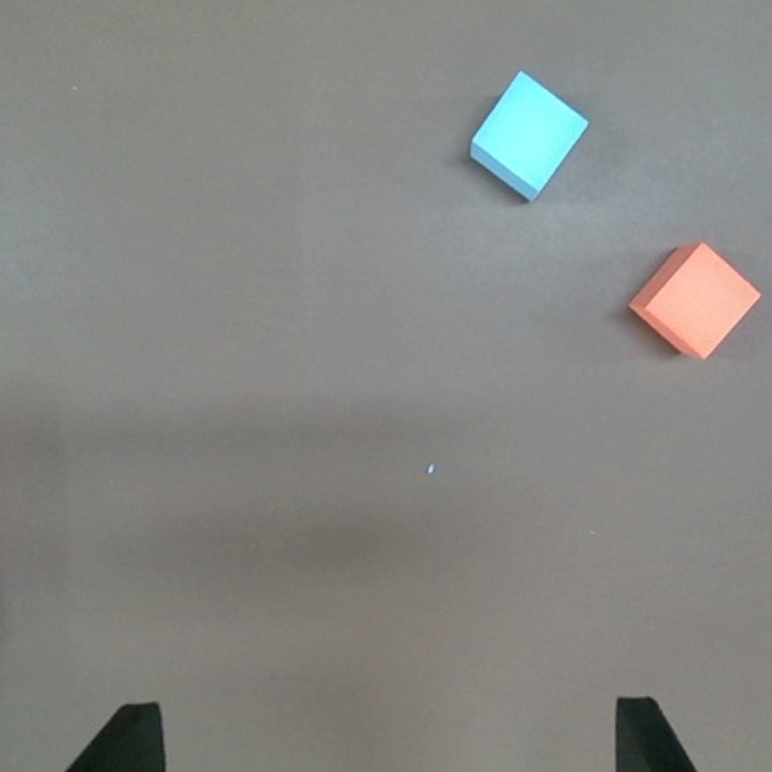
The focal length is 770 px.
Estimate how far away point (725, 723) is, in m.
0.679
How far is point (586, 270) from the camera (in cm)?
61.3
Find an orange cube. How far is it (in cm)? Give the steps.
Pixel: (695, 300)
Endpoints: (662, 336), (726, 263)
Size in pixels = √((726 - 662)² + (336 - 263)²) = 97 px
Actual size ≈ 6.8 cm
Distance = focal length · actual size / size in pixels = 770 · 6.8 / 97 = 54.0 cm
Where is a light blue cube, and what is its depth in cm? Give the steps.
Pixel: (530, 128)
Endpoints: (492, 111), (561, 161)
Size in pixels = √((561 - 492)² + (161 - 111)²) = 85 px
Actual size ≈ 6.0 cm
Distance = focal length · actual size / size in pixels = 770 · 6.0 / 85 = 54.4 cm
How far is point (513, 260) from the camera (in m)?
0.613
